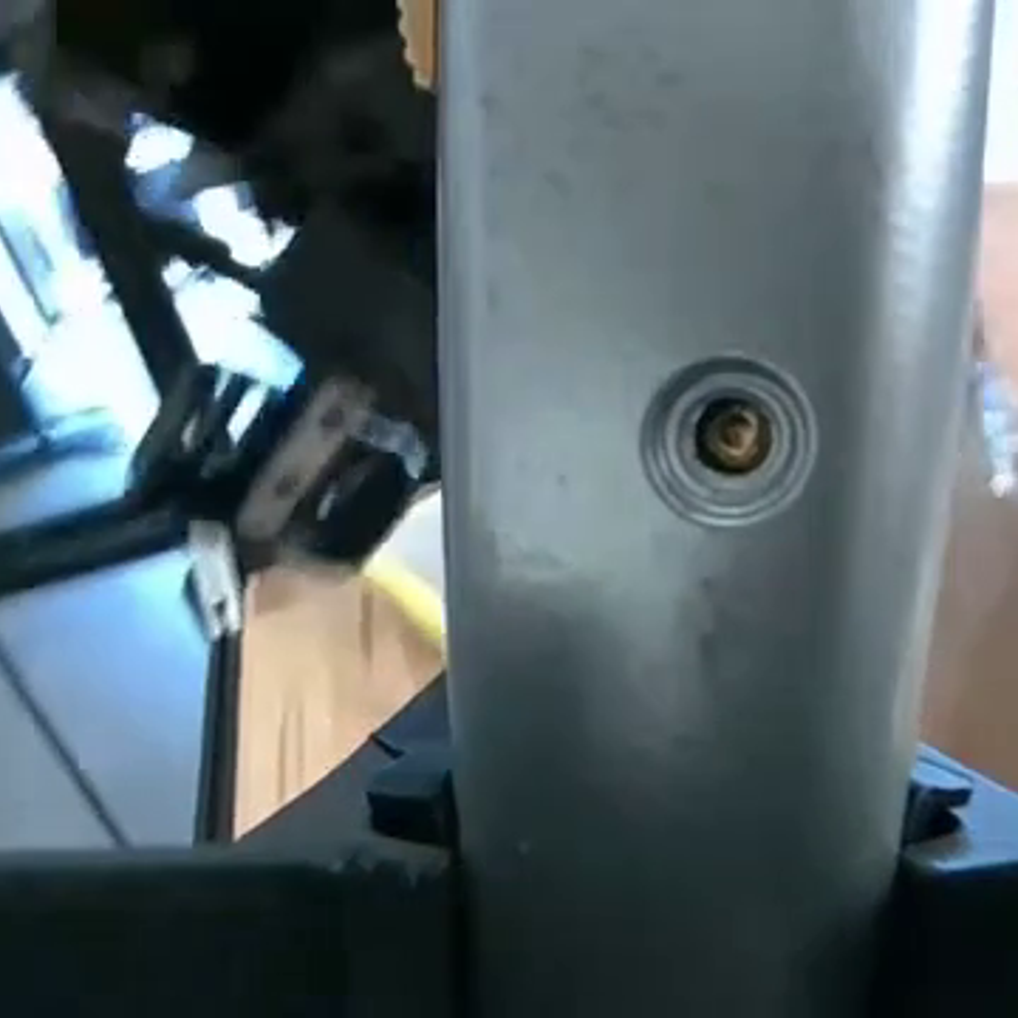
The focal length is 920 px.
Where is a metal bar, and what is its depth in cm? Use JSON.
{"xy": [716, 154], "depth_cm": 5.1}
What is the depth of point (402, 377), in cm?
19.9
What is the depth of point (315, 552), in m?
0.219
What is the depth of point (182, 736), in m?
0.513
